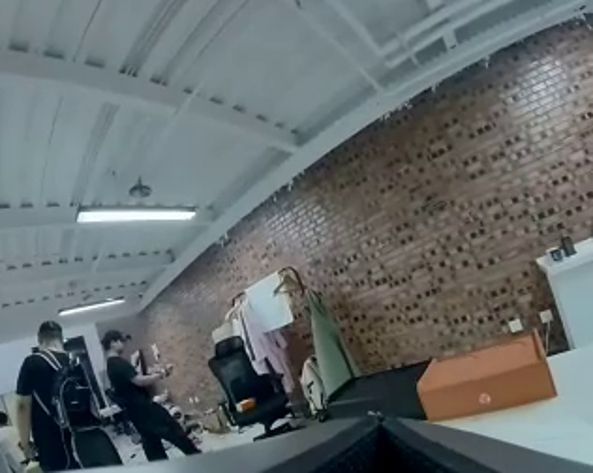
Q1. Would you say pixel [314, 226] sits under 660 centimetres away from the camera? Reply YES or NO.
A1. YES.

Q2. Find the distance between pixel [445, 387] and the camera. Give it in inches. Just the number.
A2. 15.2

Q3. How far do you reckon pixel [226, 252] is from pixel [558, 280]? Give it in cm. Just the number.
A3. 350.0

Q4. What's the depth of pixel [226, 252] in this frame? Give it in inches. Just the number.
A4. 147.1

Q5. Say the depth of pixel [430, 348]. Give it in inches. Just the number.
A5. 78.5

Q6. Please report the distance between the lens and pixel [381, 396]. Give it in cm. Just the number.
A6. 48.3

